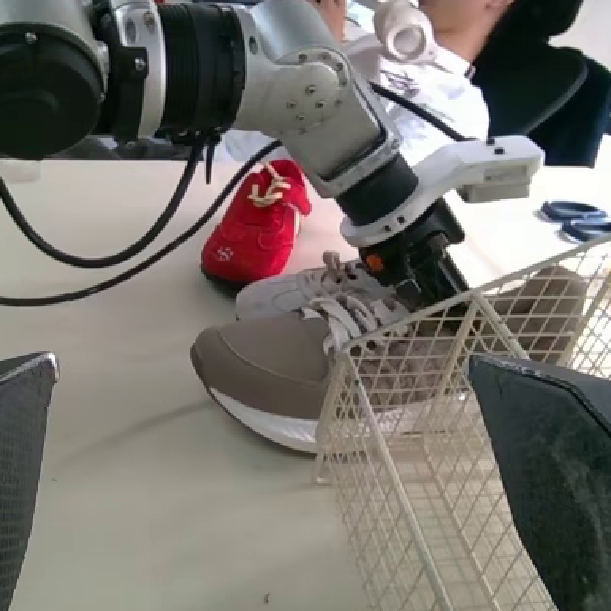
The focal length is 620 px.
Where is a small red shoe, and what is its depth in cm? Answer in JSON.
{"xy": [257, 225], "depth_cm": 52.2}
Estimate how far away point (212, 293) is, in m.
0.509
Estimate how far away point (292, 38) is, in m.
0.313
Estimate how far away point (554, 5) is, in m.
0.915
